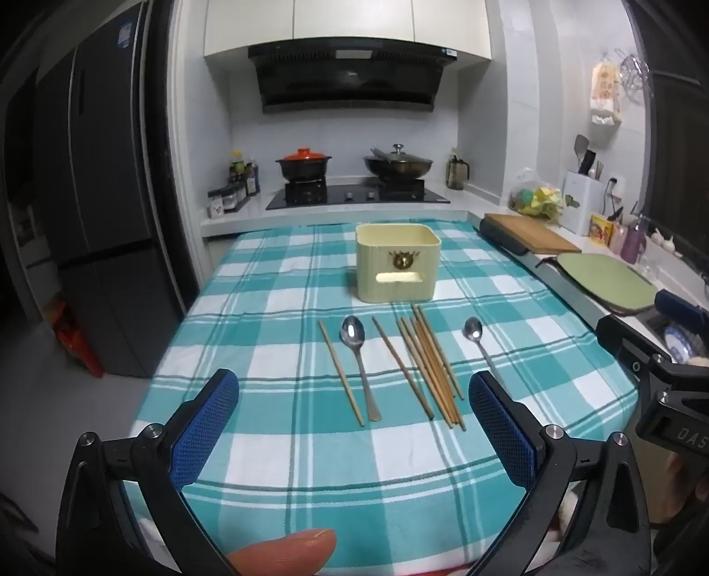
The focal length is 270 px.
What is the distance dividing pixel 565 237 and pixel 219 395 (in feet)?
3.605

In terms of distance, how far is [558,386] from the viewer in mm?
327

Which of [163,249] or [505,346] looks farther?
[163,249]

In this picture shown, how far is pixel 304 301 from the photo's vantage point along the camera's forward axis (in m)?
0.550

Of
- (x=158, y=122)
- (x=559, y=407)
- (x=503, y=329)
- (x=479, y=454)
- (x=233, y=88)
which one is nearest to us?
(x=479, y=454)

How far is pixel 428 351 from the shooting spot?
0.420 m

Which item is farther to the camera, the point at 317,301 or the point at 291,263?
the point at 291,263

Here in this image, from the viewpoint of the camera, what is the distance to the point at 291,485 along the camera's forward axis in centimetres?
23.5

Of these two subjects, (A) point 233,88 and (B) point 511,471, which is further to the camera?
(A) point 233,88

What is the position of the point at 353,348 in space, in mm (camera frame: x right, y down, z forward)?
(-1, 95, 431)

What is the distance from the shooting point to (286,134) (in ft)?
4.096

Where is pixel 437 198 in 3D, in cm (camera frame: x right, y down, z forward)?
(35.5, -38.5, 110.3)

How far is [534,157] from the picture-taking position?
3.102 feet

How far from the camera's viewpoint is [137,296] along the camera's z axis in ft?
2.991

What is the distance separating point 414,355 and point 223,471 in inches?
12.51

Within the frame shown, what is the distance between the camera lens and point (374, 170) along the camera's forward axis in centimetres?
112.0

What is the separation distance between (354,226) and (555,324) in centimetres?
69.4

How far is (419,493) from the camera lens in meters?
0.223

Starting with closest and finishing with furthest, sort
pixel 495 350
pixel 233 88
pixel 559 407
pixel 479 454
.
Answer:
pixel 479 454, pixel 559 407, pixel 495 350, pixel 233 88

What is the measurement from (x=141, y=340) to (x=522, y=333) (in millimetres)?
1472

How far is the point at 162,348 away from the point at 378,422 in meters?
1.206

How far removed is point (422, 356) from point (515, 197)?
0.961 metres

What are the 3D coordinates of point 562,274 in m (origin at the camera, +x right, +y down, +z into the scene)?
(0.490, -0.035, 0.513)
